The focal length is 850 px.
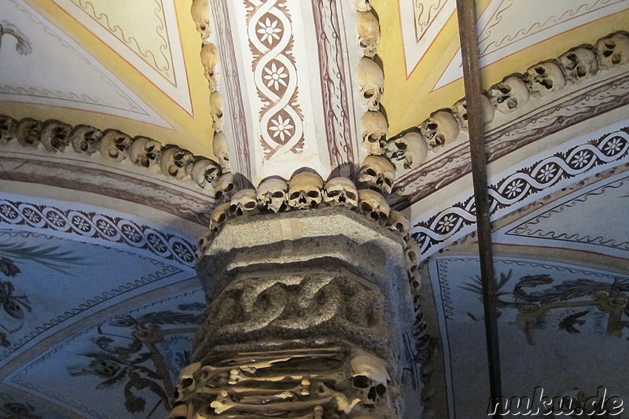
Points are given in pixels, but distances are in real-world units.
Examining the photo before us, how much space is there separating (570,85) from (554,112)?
5.0 inches

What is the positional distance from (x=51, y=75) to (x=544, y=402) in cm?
311

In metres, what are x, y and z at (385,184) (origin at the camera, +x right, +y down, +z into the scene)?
(0.27, -0.10, 3.29)

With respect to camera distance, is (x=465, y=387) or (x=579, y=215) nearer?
(x=579, y=215)

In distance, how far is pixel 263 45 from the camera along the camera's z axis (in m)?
3.21

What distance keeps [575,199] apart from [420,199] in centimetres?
74

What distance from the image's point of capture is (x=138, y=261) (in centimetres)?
409

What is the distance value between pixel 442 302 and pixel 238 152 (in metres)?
1.46

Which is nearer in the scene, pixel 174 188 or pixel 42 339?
pixel 174 188

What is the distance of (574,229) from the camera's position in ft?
12.8

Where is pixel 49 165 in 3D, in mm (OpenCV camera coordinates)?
(-1182, -197, 3818)

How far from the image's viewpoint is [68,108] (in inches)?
150

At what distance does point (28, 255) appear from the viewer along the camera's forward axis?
13.9 feet

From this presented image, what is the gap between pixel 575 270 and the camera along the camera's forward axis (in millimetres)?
4070

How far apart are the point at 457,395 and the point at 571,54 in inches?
84.1

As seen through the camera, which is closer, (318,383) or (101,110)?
(318,383)

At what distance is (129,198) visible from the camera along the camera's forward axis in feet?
12.2

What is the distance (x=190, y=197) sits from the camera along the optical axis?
368 cm

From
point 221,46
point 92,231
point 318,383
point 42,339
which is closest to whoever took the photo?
point 318,383

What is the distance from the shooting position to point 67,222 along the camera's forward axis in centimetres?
388

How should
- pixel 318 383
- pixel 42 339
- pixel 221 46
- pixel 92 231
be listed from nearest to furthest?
pixel 318 383
pixel 221 46
pixel 92 231
pixel 42 339

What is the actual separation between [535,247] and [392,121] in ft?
3.26

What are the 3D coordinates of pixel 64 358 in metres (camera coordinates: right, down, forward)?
(-1.39, 0.83, 4.73)
